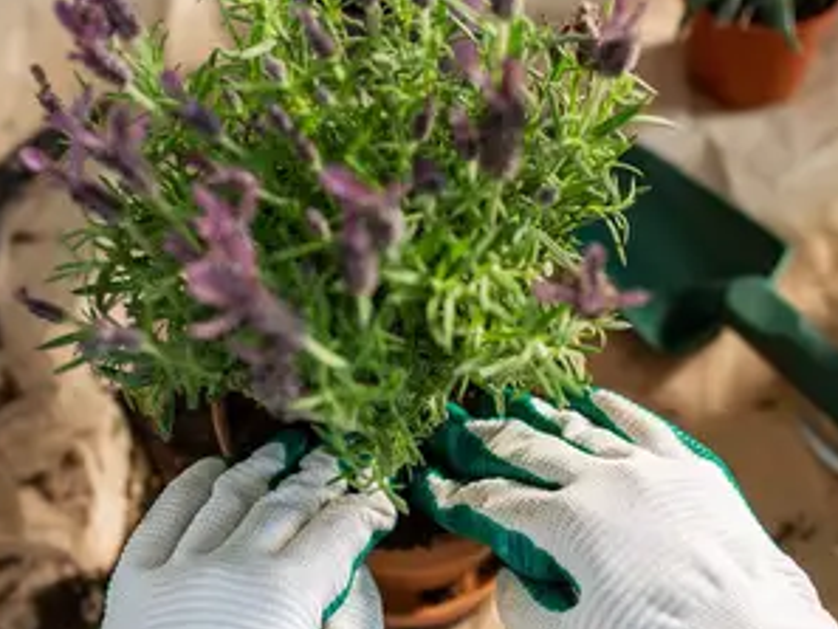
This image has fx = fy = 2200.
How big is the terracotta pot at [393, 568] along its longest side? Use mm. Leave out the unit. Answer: 170
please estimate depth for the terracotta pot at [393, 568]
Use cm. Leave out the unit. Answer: 91.2
